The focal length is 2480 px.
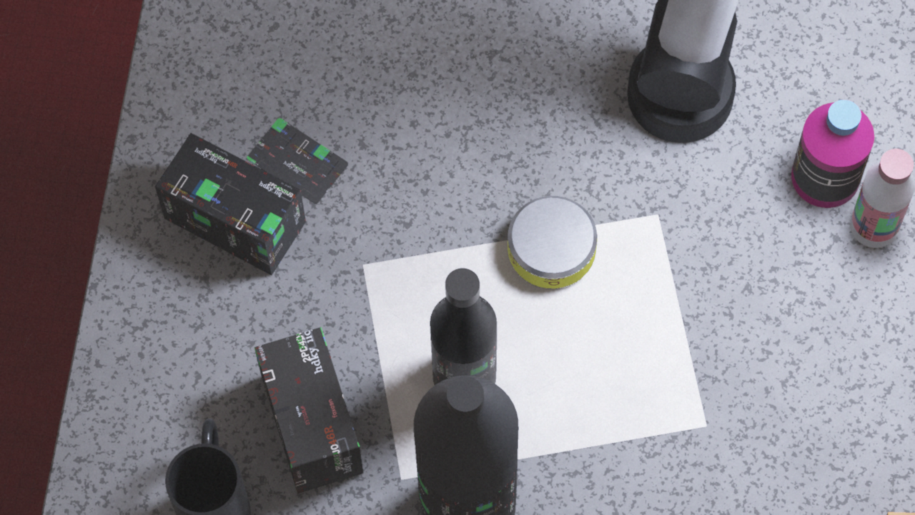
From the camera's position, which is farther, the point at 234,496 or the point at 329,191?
the point at 329,191

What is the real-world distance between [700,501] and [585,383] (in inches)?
6.10

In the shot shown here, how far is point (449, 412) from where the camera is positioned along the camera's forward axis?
2010 mm

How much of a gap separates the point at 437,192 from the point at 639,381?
272mm

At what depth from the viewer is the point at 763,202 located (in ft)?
7.862

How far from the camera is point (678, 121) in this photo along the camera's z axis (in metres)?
2.392

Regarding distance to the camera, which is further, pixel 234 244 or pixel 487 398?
pixel 234 244

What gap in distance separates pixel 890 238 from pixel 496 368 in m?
0.399

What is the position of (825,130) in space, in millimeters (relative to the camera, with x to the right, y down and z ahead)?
(340, -117, 2295)

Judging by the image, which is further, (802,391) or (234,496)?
(802,391)

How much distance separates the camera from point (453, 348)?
2.188 m

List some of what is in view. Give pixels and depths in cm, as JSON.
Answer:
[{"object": "mug", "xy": [206, 479], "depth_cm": 228.5}]

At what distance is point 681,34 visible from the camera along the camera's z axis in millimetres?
2265

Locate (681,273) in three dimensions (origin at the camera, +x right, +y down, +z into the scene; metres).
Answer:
(0.214, 0.015, 2.369)

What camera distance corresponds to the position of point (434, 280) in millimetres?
2369

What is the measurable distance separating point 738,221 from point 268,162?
459 millimetres

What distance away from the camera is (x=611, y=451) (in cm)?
230.1

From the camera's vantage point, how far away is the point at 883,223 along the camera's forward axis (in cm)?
232.2
